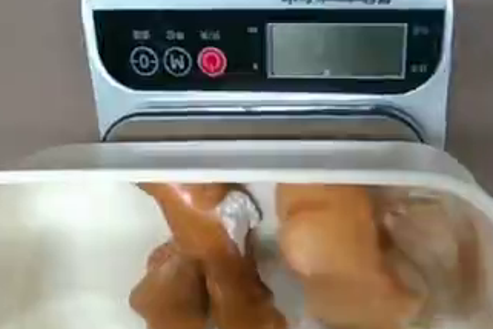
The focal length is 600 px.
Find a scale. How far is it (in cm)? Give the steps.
Location: (304, 48)
Edges: (87, 46), (451, 53)
Size in the image = √((451 − 87)² + (53 − 46)²) = 364 px
Actual size ≈ 14.7 cm
Depth = focal length × actual size ÷ size in the image = 600 × 14.7 ÷ 364 = 24.2 cm
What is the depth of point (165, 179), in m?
0.182
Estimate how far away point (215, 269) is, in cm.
23.8
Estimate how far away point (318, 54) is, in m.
0.235
